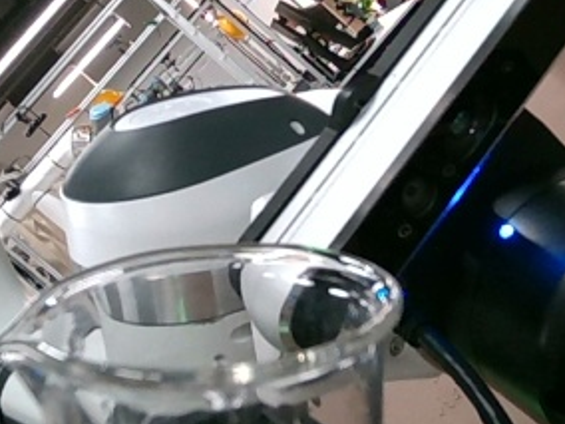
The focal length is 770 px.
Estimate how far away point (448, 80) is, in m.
0.179
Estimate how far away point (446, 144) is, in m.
0.181
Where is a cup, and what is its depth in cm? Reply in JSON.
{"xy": [201, 379], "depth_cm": 9.0}
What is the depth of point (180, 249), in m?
0.143
